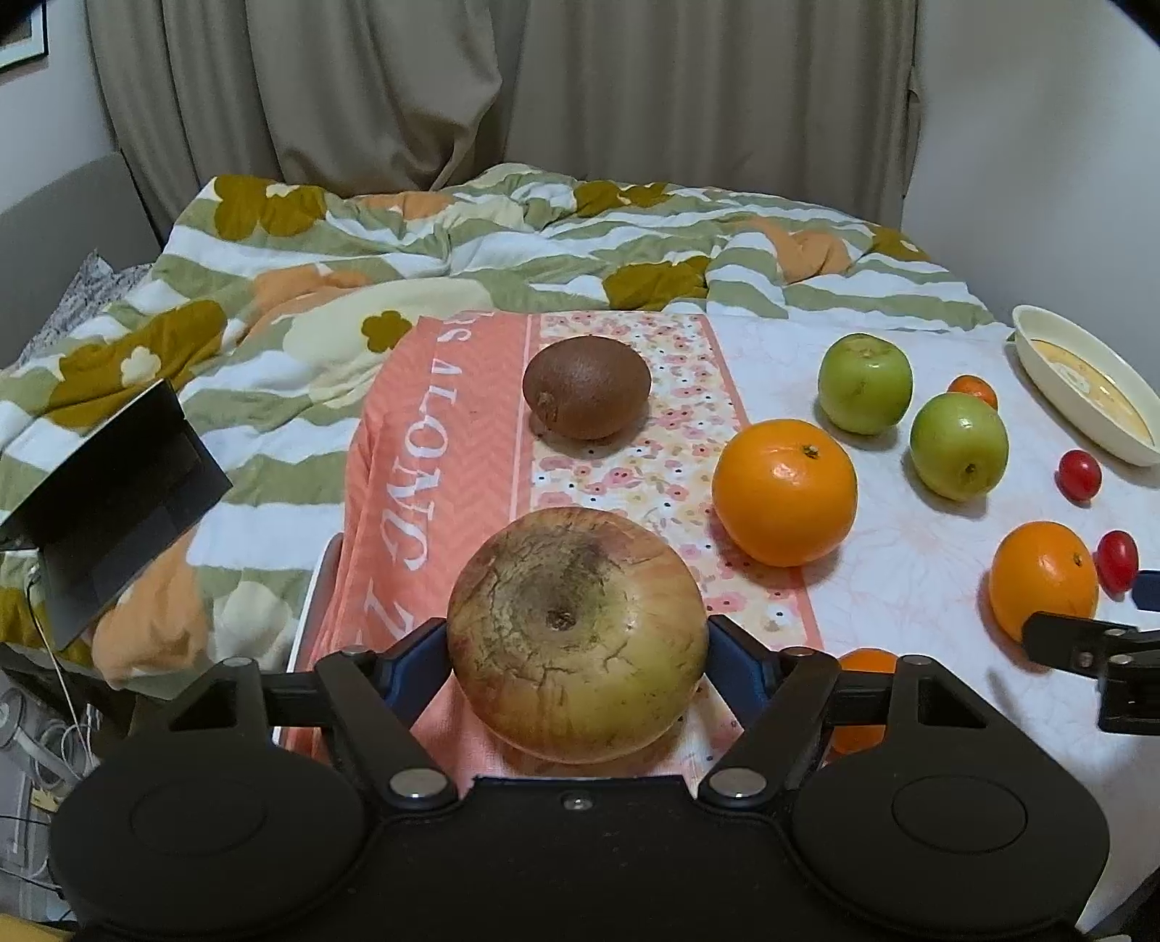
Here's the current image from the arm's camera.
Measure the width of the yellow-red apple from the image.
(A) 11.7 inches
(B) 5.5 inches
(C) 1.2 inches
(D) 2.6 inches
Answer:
(D) 2.6 inches
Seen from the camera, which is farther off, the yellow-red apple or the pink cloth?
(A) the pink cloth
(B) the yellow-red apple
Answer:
(A) the pink cloth
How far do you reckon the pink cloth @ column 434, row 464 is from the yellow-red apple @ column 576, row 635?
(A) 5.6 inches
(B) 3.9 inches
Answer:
(A) 5.6 inches
